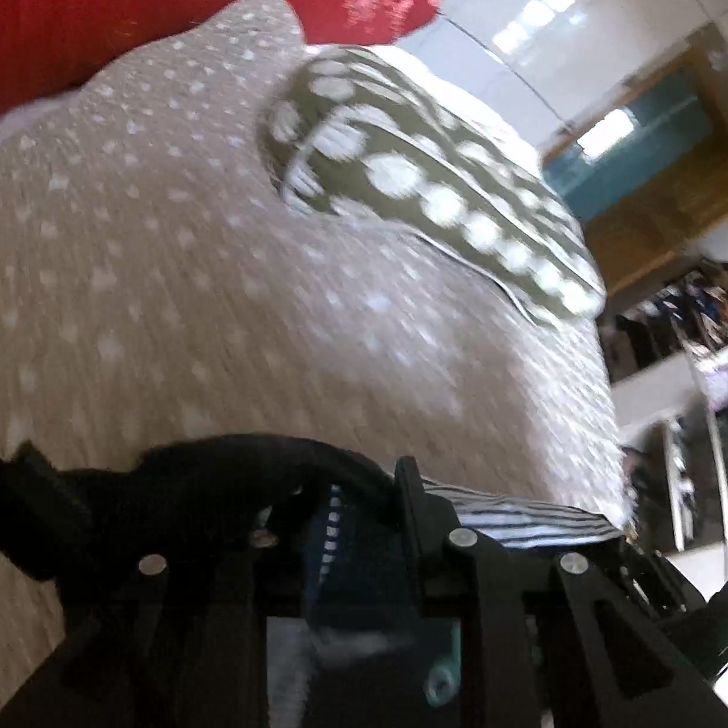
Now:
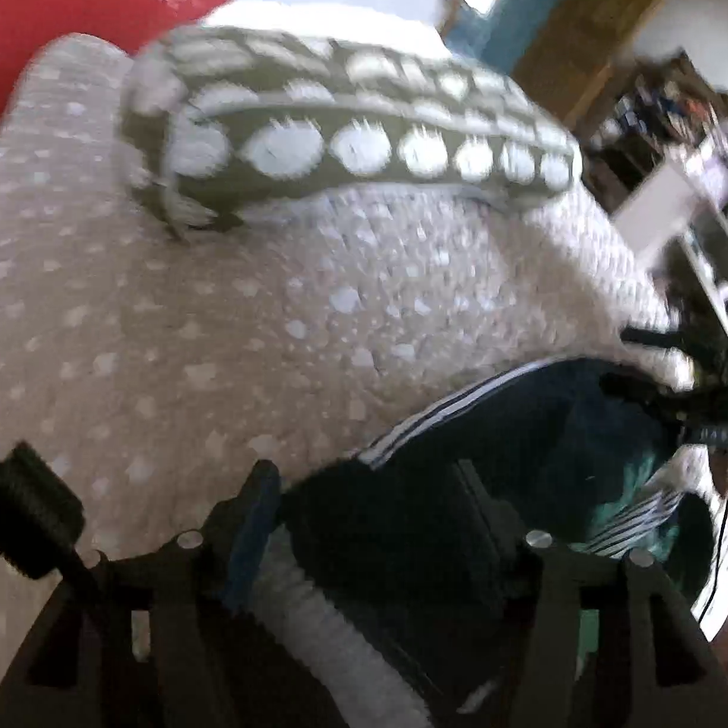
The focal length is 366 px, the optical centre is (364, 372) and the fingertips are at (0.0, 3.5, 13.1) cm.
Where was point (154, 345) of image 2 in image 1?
[229, 248]
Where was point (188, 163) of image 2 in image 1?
[327, 144]
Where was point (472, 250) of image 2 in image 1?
[482, 324]
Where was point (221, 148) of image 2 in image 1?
[355, 147]
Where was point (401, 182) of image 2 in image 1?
[454, 247]
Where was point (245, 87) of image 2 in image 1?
[391, 117]
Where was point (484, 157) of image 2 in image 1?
[522, 254]
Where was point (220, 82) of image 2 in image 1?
[377, 105]
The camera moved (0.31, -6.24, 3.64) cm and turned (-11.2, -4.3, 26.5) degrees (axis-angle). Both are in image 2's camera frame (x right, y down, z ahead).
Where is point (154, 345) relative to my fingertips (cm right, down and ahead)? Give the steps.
In image 1: (229, 248)
Lens distortion: significant, but it mostly cancels in the depth
With the camera's turn undone = (229, 248) rotated by (11.2, 4.3, -26.5) degrees = (192, 243)
Shift in y = 243 − 345 = -102 px
Pixels from centre = 243 − 372 = -129 px
Depth = (focal length × move down − pixels from centre × move ahead) ÷ shift = (366 × (-6.24) − (-129) × 3.64) ÷ (-102) = (-2283.84 − (-469.56)) ÷ (-102) = -1814.28 ÷ (-102) = 17.8 cm
Right of the camera ≈ -11.6 cm
Down from the camera ≈ -1.5 cm
Offset = (right, down, depth) − fingertips = (-11.6, -1.5, 17.8) − (0.0, 3.5, 13.1) = (-11.6, -5.0, 4.7) cm
Between the fingers? no
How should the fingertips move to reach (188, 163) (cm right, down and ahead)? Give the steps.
In image 1: (327, 144)
Lens distortion: significant, but it mostly cancels in the depth
With the camera's turn undone = (327, 144) rotated by (11.2, 4.3, -26.5) degrees = (222, 80)
Shift in y = 80 − 163 = -83 px
Pixels from centre = 80 − 372 = -292 px
Depth = (focal length × move down − pixels from centre × move ahead) ÷ shift = (366 × (-6.24) − (-292) × 3.64) ÷ (-83) = (-2283.84 − (-1062.88)) ÷ (-83) = -1220.96 ÷ (-83) = 14.7 cm
Right of the camera ≈ -8.9 cm
Down from the camera ≈ -10.5 cm
Offset = (right, down, depth) − fingertips = (-8.9, -10.5, 14.7) − (0.0, 3.5, 13.1) = (-8.9, -14.0, 1.6) cm
Between the fingers? no
